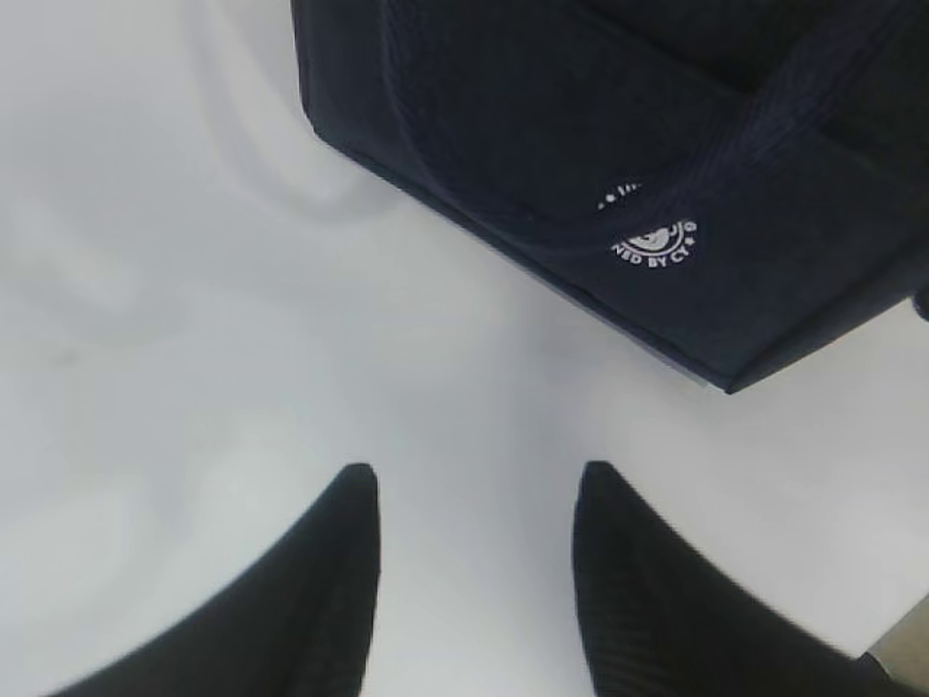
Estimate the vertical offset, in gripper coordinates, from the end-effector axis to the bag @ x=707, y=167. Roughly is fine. 0.05 metres up
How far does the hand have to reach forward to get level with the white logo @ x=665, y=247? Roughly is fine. 0.13 metres
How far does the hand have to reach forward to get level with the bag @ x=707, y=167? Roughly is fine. 0.09 metres
